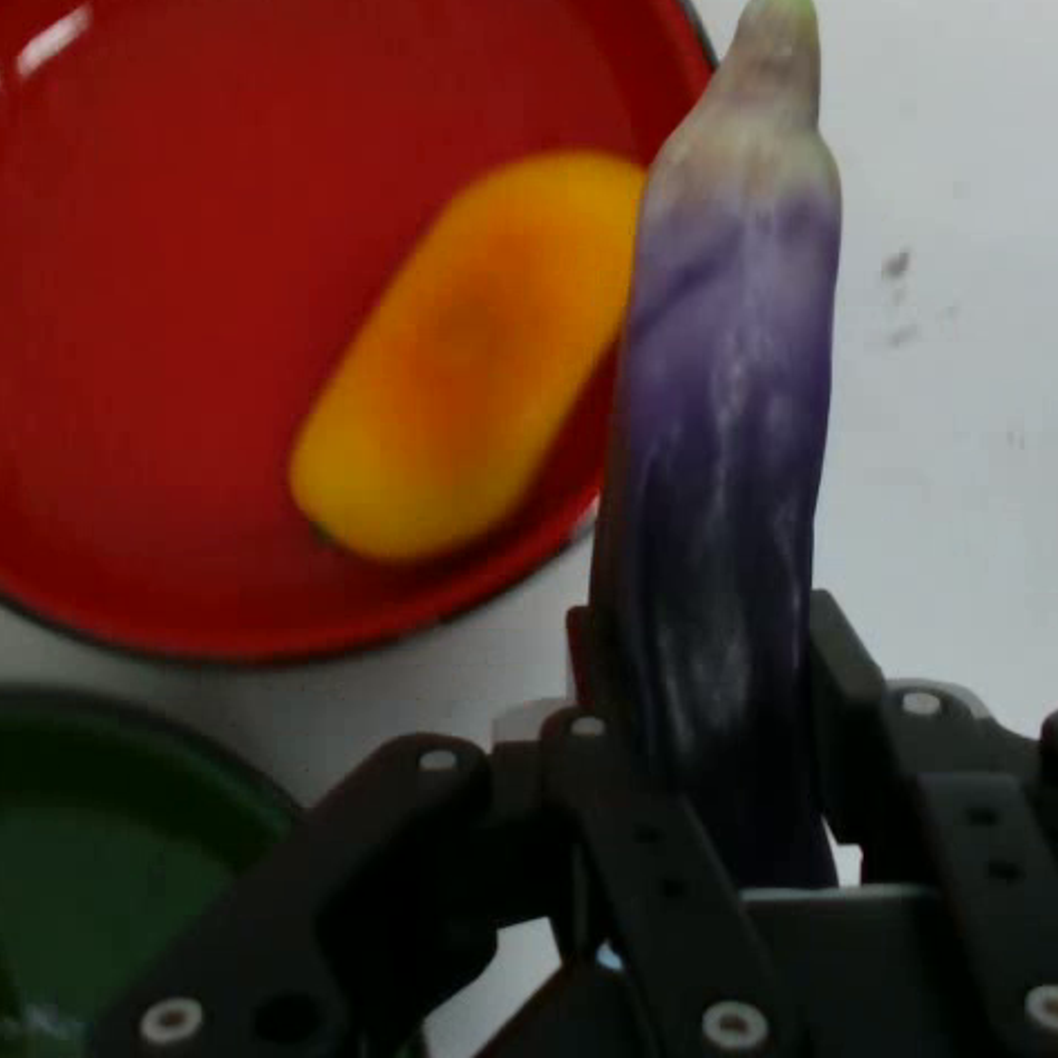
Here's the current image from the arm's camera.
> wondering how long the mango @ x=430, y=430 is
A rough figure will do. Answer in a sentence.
Judging from the image, the mango @ x=430, y=430 is about 11 cm long.
